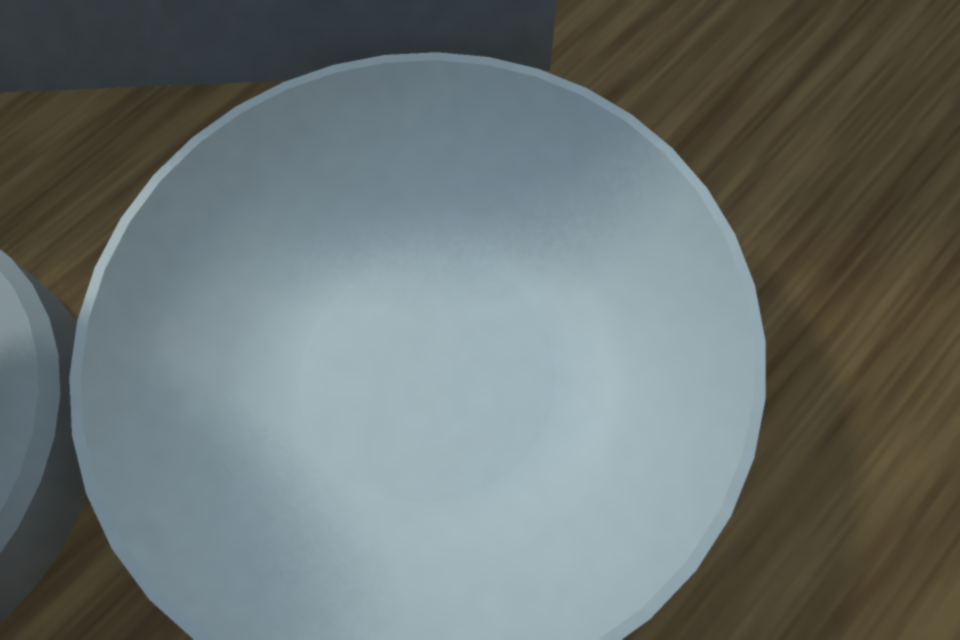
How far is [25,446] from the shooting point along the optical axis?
224mm

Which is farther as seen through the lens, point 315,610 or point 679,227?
point 679,227

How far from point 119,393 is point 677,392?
0.513 ft

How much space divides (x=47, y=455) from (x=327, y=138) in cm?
12.4

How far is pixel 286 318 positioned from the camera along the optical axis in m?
0.270

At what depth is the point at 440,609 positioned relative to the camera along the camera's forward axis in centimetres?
22.5

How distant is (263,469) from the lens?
0.249m

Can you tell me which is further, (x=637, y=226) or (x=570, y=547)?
(x=637, y=226)

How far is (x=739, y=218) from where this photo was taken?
286mm

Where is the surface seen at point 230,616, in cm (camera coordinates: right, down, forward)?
(-6.2, 7.3, 21.0)

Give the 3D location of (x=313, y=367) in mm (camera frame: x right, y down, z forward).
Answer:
(-52, 15, 264)

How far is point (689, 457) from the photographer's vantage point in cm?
23.0

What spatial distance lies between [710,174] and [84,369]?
207mm

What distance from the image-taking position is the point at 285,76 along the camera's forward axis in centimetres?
30.8

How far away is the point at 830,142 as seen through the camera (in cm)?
29.7

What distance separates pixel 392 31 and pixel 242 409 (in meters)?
0.136

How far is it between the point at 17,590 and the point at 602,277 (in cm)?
19.1

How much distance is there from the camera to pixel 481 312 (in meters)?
0.270

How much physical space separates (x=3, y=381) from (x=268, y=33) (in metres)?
0.140

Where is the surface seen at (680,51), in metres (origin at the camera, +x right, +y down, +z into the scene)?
(0.074, -0.099, 0.313)
